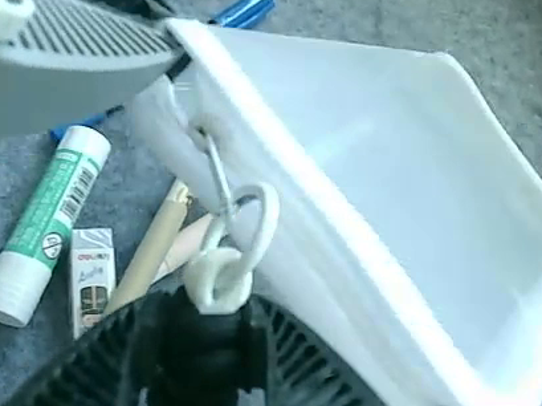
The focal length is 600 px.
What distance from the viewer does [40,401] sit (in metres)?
0.09

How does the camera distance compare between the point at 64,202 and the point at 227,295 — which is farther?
the point at 64,202

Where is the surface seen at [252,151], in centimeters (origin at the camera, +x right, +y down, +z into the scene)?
(-0.5, -1.5, 17.0)

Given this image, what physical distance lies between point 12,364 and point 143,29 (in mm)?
129

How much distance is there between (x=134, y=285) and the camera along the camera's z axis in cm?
22.0

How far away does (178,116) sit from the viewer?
18.1 cm

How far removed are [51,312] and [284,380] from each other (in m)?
0.15

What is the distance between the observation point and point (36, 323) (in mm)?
217

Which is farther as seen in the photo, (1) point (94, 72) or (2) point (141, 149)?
(2) point (141, 149)

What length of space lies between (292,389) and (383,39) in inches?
10.89

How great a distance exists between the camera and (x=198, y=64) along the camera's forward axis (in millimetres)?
177

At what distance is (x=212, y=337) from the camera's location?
0.385ft

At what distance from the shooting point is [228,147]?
17.4cm

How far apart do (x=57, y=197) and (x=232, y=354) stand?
132 millimetres

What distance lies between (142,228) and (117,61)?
0.12 meters

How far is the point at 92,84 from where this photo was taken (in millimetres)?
131

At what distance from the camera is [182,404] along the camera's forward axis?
12.1 centimetres

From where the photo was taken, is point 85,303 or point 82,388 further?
point 85,303

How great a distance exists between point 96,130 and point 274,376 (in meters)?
0.19

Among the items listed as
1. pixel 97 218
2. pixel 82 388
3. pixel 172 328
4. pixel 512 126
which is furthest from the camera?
pixel 512 126

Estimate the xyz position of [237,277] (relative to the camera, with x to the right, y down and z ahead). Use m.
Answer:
(-0.007, 0.015, 0.121)

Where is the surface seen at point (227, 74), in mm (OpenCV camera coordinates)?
(-13, -38, 175)

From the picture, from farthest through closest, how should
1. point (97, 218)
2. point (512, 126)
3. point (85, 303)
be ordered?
point (512, 126) → point (97, 218) → point (85, 303)
